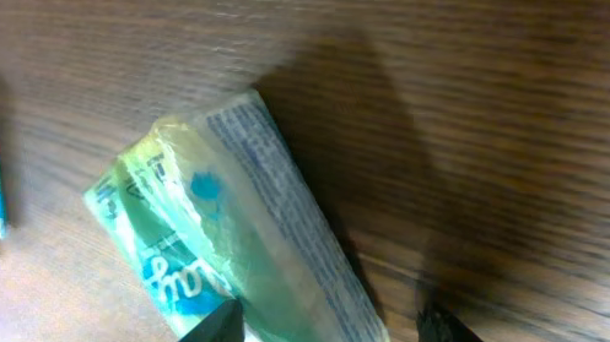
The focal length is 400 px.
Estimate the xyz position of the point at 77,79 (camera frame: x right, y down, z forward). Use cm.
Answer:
(-7.3, -3.0, 13.4)

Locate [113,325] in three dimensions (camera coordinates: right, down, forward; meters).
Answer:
(-0.093, 0.075, 0.198)

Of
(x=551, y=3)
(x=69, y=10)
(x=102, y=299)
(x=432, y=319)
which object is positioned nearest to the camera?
(x=551, y=3)

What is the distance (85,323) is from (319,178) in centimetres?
18.7

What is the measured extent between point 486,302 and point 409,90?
0.05 meters

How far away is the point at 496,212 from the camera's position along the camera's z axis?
0.08 meters

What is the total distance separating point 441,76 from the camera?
72mm

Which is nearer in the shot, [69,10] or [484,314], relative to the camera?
[484,314]

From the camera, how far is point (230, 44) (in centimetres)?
9.6

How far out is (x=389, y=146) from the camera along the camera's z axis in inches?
3.25

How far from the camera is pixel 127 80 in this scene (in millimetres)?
121

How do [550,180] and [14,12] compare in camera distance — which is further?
[14,12]

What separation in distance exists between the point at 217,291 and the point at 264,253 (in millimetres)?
17

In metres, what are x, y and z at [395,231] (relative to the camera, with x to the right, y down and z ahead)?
(0.021, 0.014, 0.090)

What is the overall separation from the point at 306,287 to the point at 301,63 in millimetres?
49

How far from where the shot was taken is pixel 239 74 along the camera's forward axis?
9.7 cm

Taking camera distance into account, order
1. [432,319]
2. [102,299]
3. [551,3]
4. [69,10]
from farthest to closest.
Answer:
1. [102,299]
2. [69,10]
3. [432,319]
4. [551,3]

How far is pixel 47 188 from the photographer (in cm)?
17.8

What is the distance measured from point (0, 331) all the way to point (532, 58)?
39.6 centimetres

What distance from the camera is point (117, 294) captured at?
0.18 metres

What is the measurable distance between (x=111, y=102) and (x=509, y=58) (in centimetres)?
11.5

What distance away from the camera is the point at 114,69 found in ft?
0.40

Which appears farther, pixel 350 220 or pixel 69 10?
pixel 69 10
